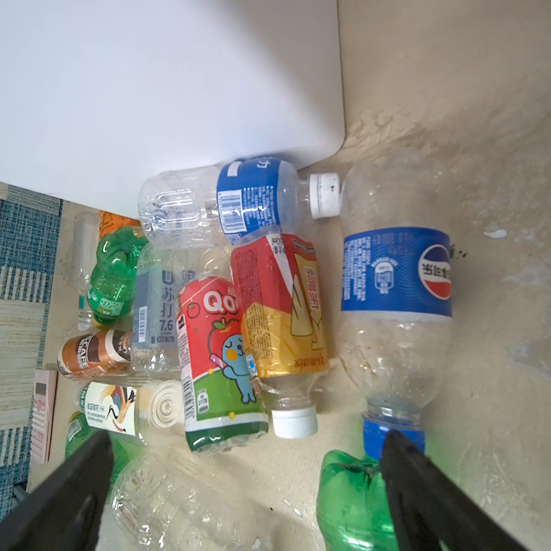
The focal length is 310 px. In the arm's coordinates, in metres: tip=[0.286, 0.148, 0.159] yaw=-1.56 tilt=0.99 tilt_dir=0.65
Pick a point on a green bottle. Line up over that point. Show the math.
Green bottle: at (112, 282)
Spot straight below the gripper: (372, 411)
Error right in the picture ≈ -0.284 m
Error up in the picture ≈ 0.112 m
Picture right, in the arm's axes = (cos(yaw), sin(yaw)) = (cos(-1.56), sin(-1.56)) = (0.011, -1.000)
Picture up, in the arm's axes = (-sin(yaw), cos(yaw)) = (1.000, 0.011)
Move = error right × picture right + error up × picture up = -0.284 × (0.011, -1.000) + 0.112 × (1.000, 0.011) = (0.109, 0.285) m
New position = tip + move = (0.286, 0.148) + (0.109, 0.285) = (0.395, 0.433) m
Distance to move = √(0.109² + 0.285²) = 0.305 m
Already lined up (within 0.02 m)? 0.305 ≥ 0.02, so no
